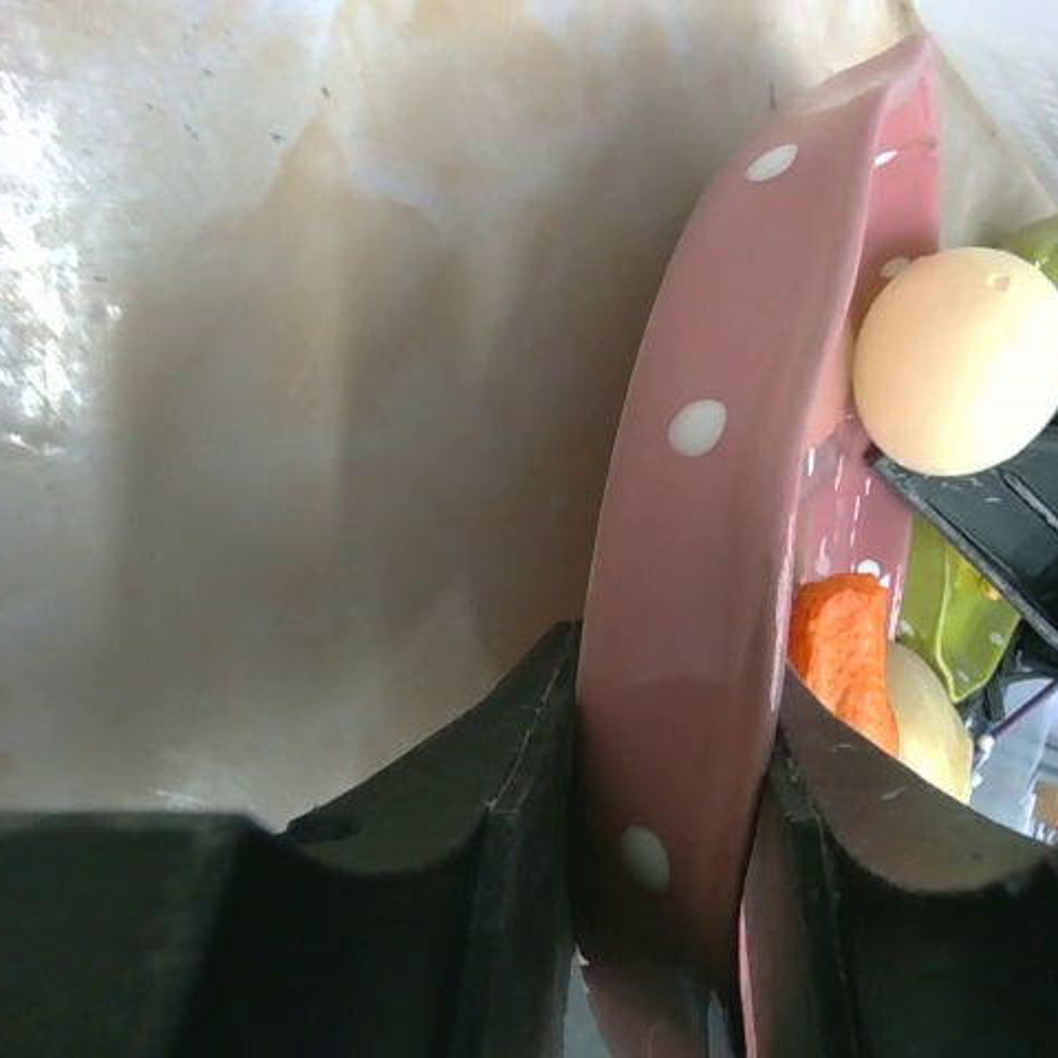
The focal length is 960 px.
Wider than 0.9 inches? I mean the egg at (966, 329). yep
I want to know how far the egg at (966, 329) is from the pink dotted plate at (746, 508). About 5.0 inches, straight-line.
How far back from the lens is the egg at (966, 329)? Its depth is about 8.1 inches.
